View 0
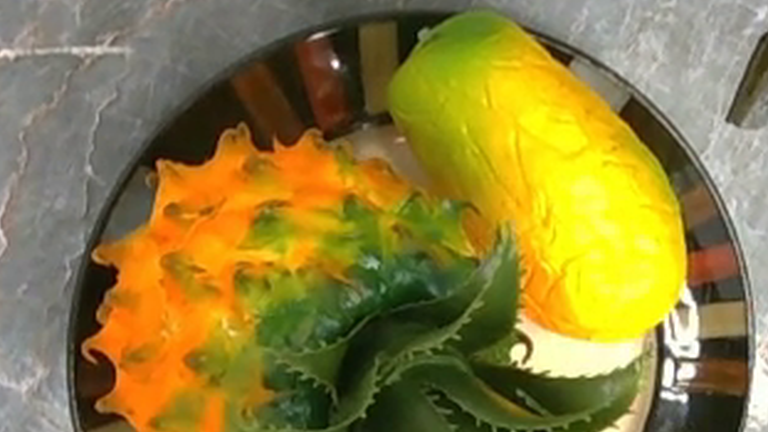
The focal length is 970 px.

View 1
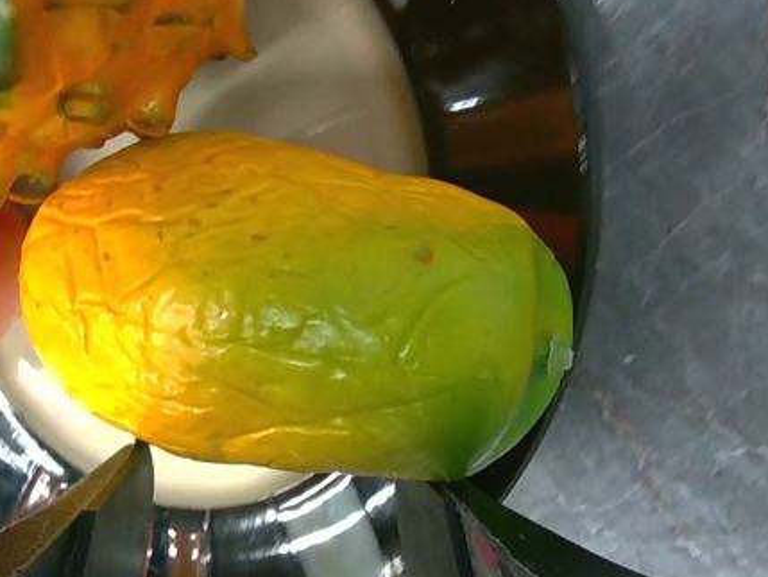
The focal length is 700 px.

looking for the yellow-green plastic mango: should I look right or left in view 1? Left.
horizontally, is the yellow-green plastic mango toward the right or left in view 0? Right.
